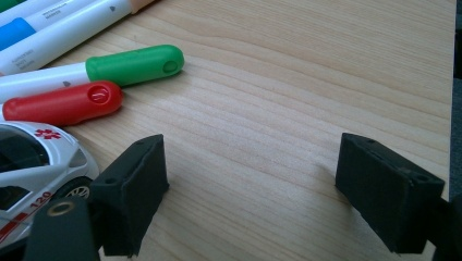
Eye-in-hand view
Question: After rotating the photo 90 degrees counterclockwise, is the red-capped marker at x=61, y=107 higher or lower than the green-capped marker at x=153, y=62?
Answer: lower

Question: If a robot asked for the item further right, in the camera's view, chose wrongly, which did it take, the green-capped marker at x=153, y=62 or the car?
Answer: the car

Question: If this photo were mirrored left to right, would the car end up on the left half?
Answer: no

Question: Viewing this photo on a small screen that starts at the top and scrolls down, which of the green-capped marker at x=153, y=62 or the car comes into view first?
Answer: the green-capped marker

